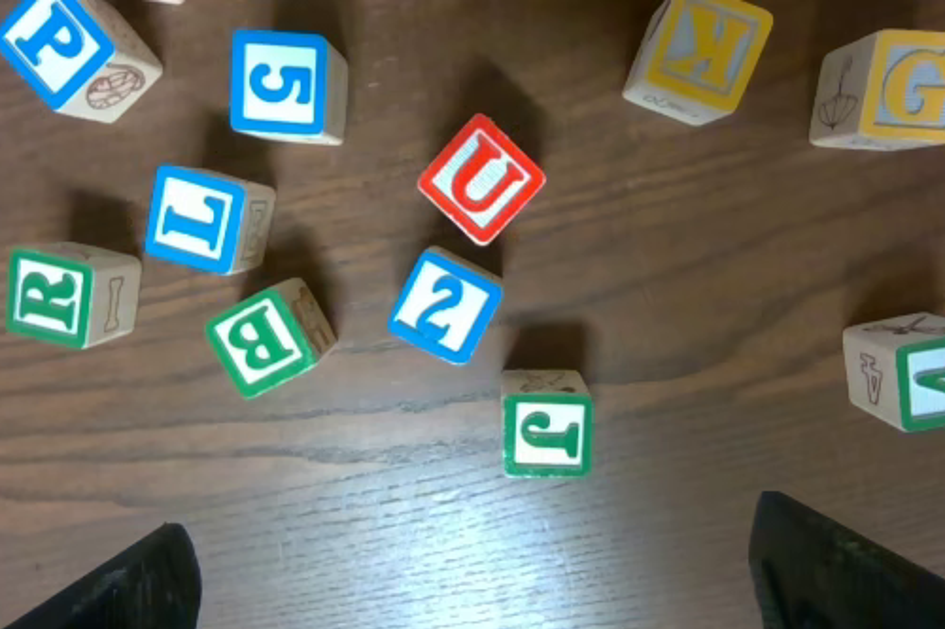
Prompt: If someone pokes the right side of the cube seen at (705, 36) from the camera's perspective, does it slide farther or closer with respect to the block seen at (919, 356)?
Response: Farther.

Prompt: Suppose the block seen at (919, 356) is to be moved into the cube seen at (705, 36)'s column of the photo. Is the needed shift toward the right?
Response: No.

